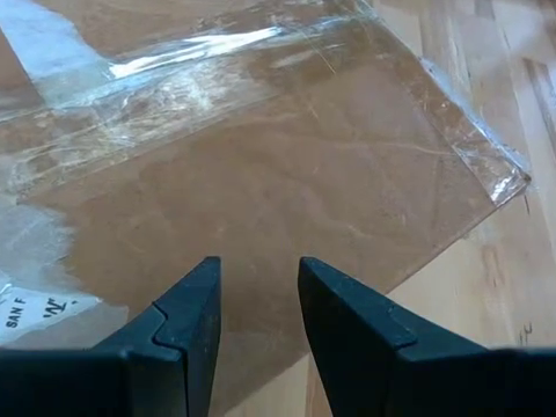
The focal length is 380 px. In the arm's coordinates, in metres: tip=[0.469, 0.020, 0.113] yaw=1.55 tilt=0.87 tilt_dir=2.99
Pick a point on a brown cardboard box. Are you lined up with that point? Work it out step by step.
Brown cardboard box: pixel (271, 150)
Going straight down, the gripper lands at: (219, 342)
Error right in the image: about 0.034 m
Error up in the image: about 0.128 m
Image right, in the arm's axes = (cos(yaw), sin(yaw)) = (cos(1.55), sin(1.55)) = (0.021, 1.000)
Image up, in the arm's axes = (-sin(yaw), cos(yaw)) = (-1.000, 0.021)
Move = error right * image right + error up * image up = 0.034 * (0.021, 1.000) + 0.128 * (-1.000, 0.021) = (-0.127, 0.037) m
New position = tip + move = (0.469, 0.020) + (-0.127, 0.037) = (0.342, 0.057) m
Distance to move = sqrt((-0.127)^2 + 0.037^2) = 0.132 m
Lined up (within 0.02 m)? 0.132 >= 0.02, so no
